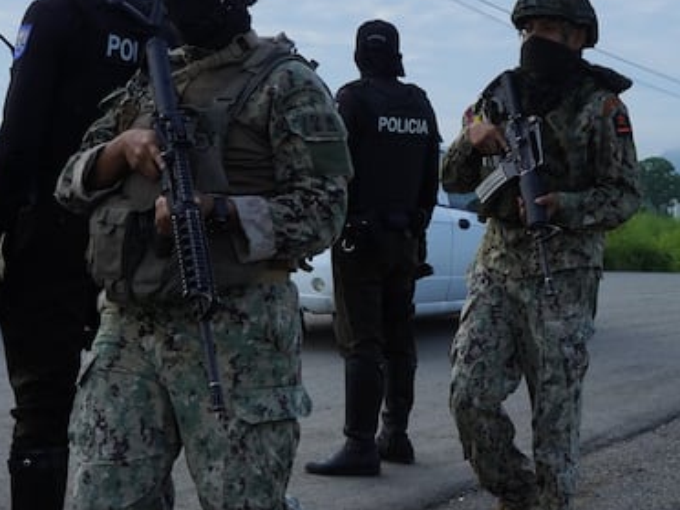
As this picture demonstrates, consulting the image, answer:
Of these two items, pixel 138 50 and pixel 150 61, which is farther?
pixel 138 50

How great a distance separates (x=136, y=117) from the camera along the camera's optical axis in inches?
122

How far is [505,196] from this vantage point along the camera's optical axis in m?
4.32

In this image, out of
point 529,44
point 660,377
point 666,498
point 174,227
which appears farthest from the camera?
point 660,377

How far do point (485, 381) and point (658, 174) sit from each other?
6002cm

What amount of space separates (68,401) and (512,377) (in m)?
1.55

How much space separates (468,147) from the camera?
4.53 metres

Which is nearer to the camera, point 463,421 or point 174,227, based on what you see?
point 174,227

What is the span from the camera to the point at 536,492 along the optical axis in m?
4.21

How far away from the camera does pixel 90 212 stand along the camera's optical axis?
3.17 meters

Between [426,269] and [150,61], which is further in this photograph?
[426,269]

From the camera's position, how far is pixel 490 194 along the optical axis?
14.3 ft

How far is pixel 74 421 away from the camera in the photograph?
9.77 feet

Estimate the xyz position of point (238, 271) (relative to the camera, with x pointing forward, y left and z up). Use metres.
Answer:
(2.91, 0.24, -0.04)

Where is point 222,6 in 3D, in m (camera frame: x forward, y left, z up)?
(3.06, 0.29, 0.63)

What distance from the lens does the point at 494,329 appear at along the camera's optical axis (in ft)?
14.0

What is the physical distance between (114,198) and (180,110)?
0.28 metres

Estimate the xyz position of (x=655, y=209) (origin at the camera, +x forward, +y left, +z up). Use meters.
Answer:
(40.66, -11.05, 1.62)

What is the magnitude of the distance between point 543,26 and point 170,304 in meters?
2.05

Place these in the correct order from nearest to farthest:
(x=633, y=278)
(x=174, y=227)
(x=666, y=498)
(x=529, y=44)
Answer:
(x=174, y=227), (x=529, y=44), (x=666, y=498), (x=633, y=278)

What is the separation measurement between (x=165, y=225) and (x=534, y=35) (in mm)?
2031

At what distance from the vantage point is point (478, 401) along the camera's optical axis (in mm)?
4164

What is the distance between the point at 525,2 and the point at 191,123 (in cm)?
179
